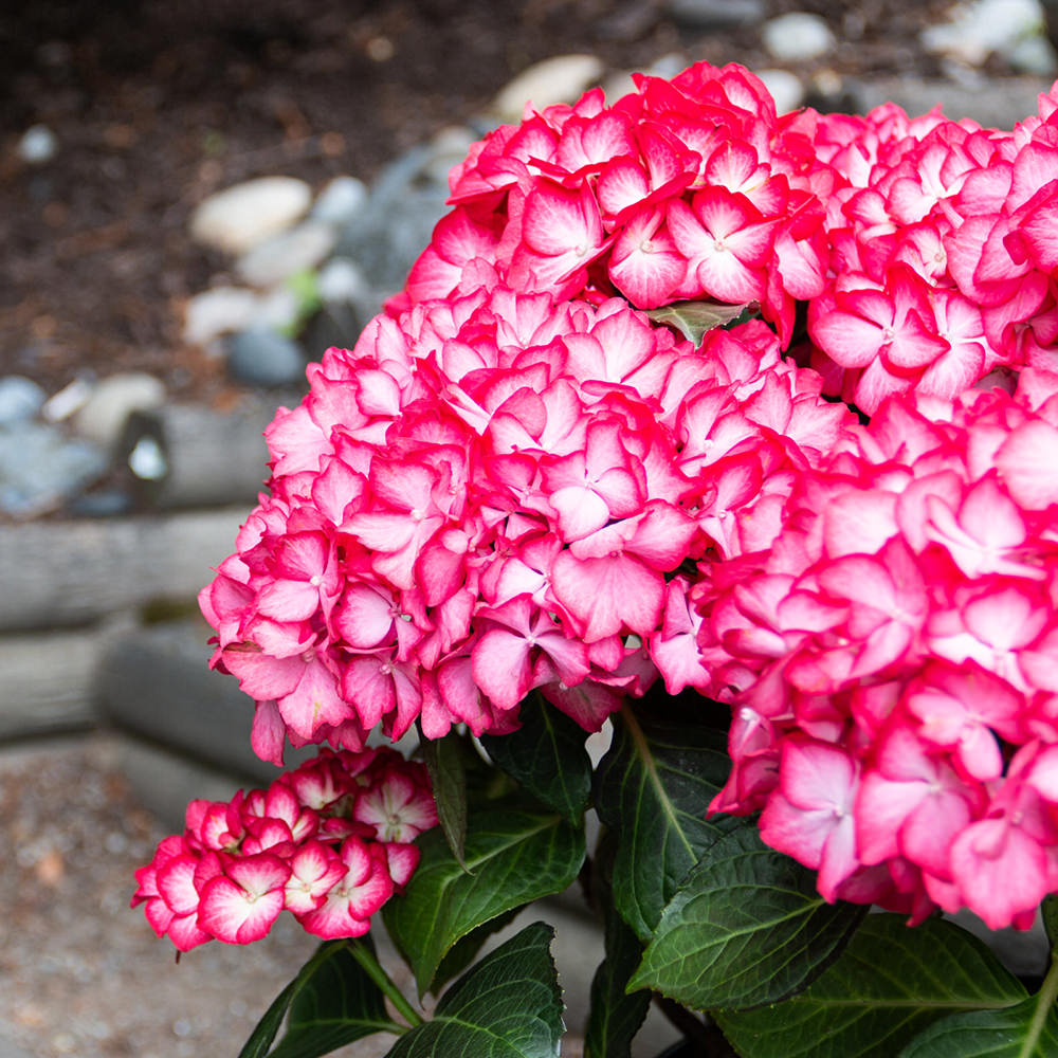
<question>What depth does the camera see the dark green leaf at pixel <744, 929> at (cm)?</question>
<answer>51.1 centimeters</answer>
<question>What depth does the camera see the gray rock at pixel <396, 220> at (cm)?</question>
<answer>128.0 centimeters</answer>
<question>What depth does the camera see the green leaf at pixel <658, 808> at (cm)?</question>
<answer>53.6 centimeters</answer>
